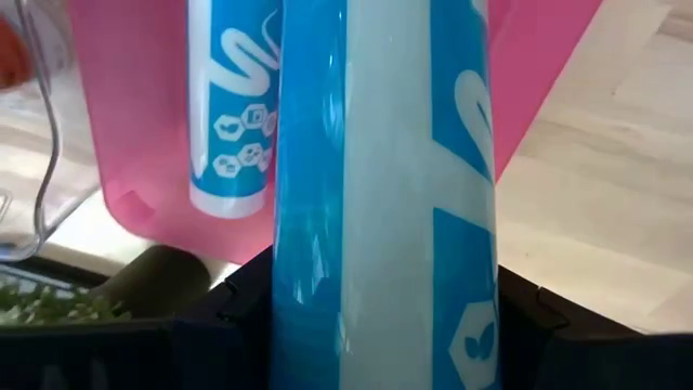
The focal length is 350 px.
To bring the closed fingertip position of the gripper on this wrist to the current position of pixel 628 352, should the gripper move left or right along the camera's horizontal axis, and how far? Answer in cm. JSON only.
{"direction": "right", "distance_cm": 2.4}

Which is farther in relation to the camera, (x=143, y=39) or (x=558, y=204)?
(x=558, y=204)

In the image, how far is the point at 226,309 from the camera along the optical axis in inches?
2.47

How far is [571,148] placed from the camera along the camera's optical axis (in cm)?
20.3

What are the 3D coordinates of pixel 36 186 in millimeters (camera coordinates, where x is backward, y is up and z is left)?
(-301, 10, 271)

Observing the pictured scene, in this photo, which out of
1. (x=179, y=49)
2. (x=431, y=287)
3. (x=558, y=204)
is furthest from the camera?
(x=558, y=204)

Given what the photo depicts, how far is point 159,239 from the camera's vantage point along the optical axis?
0.682 feet

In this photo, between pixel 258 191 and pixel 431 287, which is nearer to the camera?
pixel 431 287

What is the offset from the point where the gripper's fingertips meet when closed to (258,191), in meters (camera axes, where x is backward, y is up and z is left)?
(-0.106, 0.024, 0.066)

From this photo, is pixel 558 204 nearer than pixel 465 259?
No

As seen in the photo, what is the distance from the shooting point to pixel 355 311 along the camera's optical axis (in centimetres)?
6.4

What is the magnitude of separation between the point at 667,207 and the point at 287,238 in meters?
0.251

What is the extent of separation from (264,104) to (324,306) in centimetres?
13.8

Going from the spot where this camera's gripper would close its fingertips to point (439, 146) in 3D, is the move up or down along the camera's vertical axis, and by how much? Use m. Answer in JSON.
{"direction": "up", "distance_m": 0.029}

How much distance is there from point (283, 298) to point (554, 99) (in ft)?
0.620

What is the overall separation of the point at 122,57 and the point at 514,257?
268 mm

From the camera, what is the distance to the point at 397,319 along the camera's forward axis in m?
0.063

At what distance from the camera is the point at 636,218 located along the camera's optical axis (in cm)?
21.9

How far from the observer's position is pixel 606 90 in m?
0.183

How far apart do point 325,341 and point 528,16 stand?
6.90 inches

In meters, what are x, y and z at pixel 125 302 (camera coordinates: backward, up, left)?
(-0.235, -0.071, 0.152)

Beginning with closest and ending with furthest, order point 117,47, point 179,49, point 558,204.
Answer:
point 117,47
point 179,49
point 558,204

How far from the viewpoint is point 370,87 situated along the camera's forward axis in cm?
7.0

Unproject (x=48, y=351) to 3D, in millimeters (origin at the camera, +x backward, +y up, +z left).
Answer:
(-34, -15, 30)

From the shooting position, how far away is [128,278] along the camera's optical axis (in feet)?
0.860

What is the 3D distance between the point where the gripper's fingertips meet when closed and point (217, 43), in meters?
0.119

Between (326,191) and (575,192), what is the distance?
0.208 m
